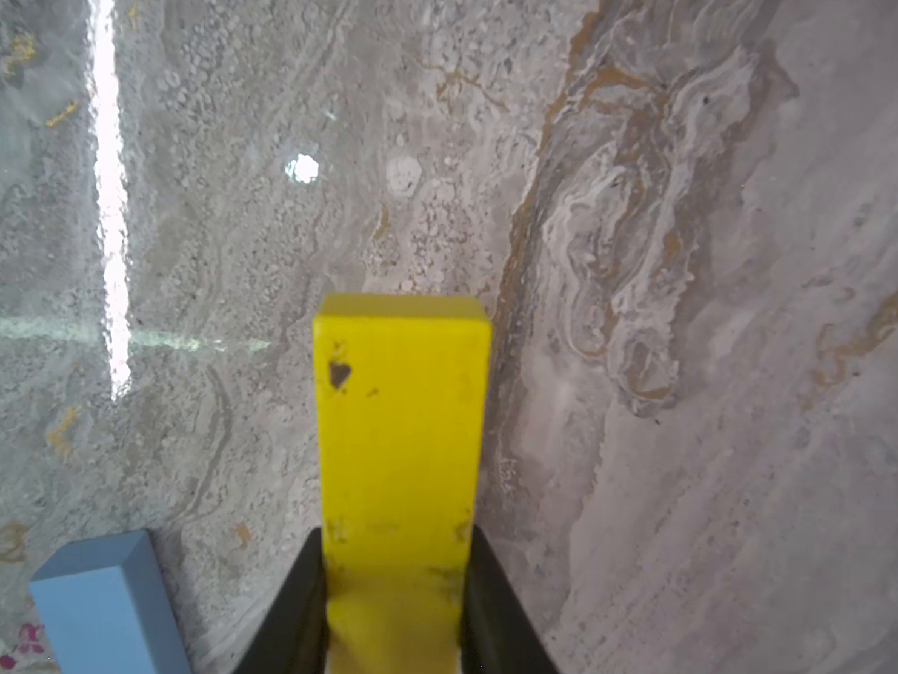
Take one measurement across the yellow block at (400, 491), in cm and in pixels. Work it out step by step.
Real size ≈ 2.7 cm
Opposite edges: (321, 491), (475, 491)
Size in pixels = 475 − 321 = 154 px
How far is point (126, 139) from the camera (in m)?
0.110
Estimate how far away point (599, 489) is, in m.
0.140
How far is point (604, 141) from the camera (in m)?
0.117
